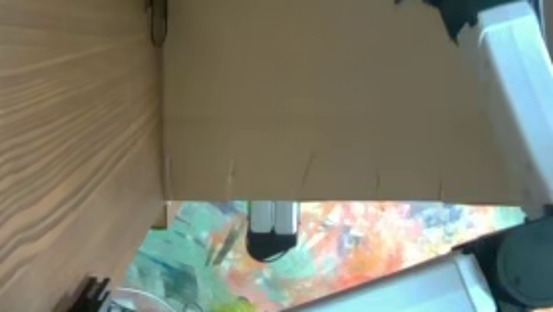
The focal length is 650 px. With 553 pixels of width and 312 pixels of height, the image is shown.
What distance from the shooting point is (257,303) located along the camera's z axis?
262.1 cm

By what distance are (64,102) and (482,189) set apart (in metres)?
0.687

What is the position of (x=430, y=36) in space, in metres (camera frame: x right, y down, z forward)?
(0.224, -0.175, 0.940)

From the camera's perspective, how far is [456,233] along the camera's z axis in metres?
2.520

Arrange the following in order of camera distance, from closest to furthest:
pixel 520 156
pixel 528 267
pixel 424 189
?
pixel 528 267, pixel 520 156, pixel 424 189

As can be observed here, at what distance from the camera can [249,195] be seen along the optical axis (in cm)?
101.6

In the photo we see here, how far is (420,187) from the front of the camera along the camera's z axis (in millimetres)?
1005

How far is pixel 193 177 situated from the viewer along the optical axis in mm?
1010

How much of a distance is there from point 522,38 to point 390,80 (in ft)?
1.366

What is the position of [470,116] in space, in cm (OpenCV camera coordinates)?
(28.9, -6.1, 97.2)

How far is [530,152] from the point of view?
1.742 ft

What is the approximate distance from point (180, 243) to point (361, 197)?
1.703 m

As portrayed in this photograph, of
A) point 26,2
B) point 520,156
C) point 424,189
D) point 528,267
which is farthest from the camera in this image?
point 424,189

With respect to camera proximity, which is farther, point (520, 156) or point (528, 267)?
point (520, 156)

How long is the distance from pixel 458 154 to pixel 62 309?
0.646 meters

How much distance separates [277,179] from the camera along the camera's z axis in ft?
3.301

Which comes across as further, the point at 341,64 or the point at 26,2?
the point at 341,64

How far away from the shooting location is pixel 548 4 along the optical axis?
92.9cm

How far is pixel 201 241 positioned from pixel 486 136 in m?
1.770

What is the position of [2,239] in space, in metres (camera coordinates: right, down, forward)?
(-0.183, 0.056, 0.428)

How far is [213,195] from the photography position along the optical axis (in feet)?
3.342

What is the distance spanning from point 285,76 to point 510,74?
459 mm
